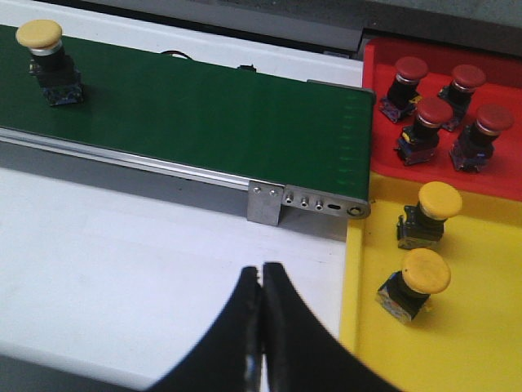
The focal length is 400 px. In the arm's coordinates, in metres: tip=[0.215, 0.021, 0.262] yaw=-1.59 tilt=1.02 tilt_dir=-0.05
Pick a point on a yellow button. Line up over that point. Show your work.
Yellow button: pixel (426, 273)
Where the gripper would land: below the picture
Gap right in the picture ≈ 0.134 m
Gap up in the picture ≈ 0.094 m
Picture right, in the arm's axes = (cos(yaw), sin(yaw)) = (cos(-1.59), sin(-1.59)) = (-0.019, -1.000)
Picture up, in the arm's axes = (-sin(yaw), cos(yaw)) = (1.000, -0.019)
Move = gap right × picture right + gap up × picture up = 0.134 × (-0.019, -1.000) + 0.094 × (1.000, -0.019) = (0.091, -0.136) m
Goal = tip + move = (0.215, 0.021) + (0.091, -0.136) = (0.306, -0.115) m
Length of the move = √(0.091² + (-0.136)²) = 0.164 m
Lined up already (within 0.02 m)? 0.164 ≥ 0.02, so no
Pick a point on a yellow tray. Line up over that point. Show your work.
Yellow tray: pixel (461, 346)
Where the gripper would land: below the picture
Gap right in the picture ≈ 0.184 m
Gap up in the picture ≈ 0.062 m
Picture right, in the arm's axes = (cos(yaw), sin(yaw)) = (cos(-1.59), sin(-1.59)) = (-0.019, -1.000)
Picture up, in the arm's axes = (-sin(yaw), cos(yaw)) = (1.000, -0.019)
Move = gap right × picture right + gap up × picture up = 0.184 × (-0.019, -1.000) + 0.062 × (1.000, -0.019) = (0.059, -0.185) m
Goal = tip + move = (0.215, 0.021) + (0.059, -0.185) = (0.274, -0.164) m
Length of the move = √(0.059² + (-0.185)²) = 0.194 m
Lined up already (within 0.02 m)? 0.194 ≥ 0.02, so no
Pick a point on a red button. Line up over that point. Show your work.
Red button: pixel (412, 69)
Where the gripper would land: below the picture
Gap right in the picture ≈ 0.182 m
Gap up in the picture ≈ 0.347 m
Picture right, in the arm's axes = (cos(yaw), sin(yaw)) = (cos(-1.59), sin(-1.59)) = (-0.019, -1.000)
Picture up, in the arm's axes = (-sin(yaw), cos(yaw)) = (1.000, -0.019)
Move = gap right × picture right + gap up × picture up = 0.182 × (-0.019, -1.000) + 0.347 × (1.000, -0.019) = (0.344, -0.189) m
Goal = tip + move = (0.215, 0.021) + (0.344, -0.189) = (0.559, -0.168) m
Length of the move = √(0.344² + (-0.189)²) = 0.393 m
Lined up already (within 0.02 m)? 0.393 ≥ 0.02, so no
